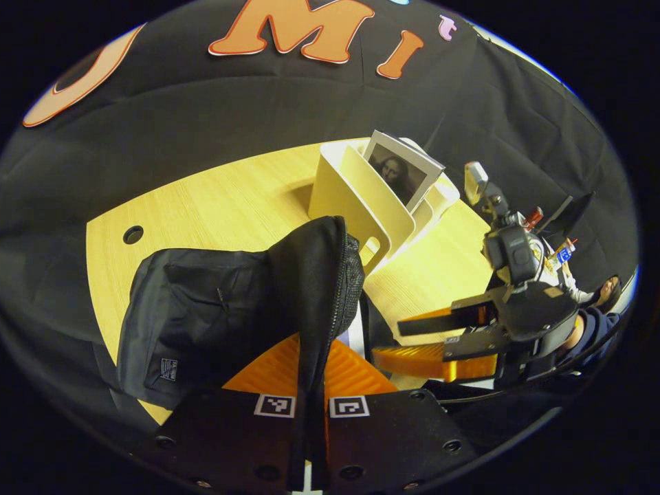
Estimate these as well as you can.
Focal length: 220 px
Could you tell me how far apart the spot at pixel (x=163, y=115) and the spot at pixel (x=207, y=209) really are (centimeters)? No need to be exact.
Somewhere around 29 cm.

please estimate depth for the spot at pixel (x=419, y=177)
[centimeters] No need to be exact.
It's 39 cm away.

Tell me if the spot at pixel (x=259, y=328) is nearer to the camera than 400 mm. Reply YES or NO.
YES.

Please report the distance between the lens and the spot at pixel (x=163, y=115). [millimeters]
290 mm.

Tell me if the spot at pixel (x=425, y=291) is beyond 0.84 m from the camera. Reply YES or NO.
NO.

